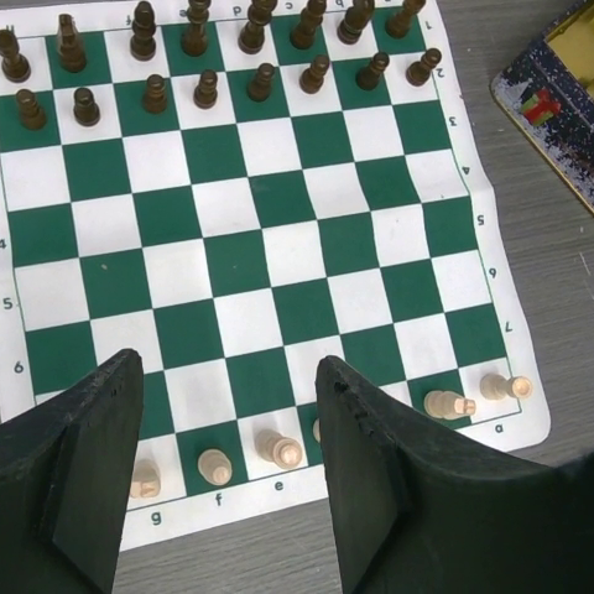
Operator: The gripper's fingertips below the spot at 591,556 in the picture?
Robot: No.
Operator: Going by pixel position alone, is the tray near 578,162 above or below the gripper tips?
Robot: In the camera image, the tray near 578,162 is above the gripper tips.
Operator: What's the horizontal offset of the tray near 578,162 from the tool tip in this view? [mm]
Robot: Measured sideways from the fingers, the position of the tray near 578,162 is 236 mm right.
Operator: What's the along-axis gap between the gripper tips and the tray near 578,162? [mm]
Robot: Moving straight along its axis, the tool tip reaches the level of the tray near 578,162 after 222 mm.
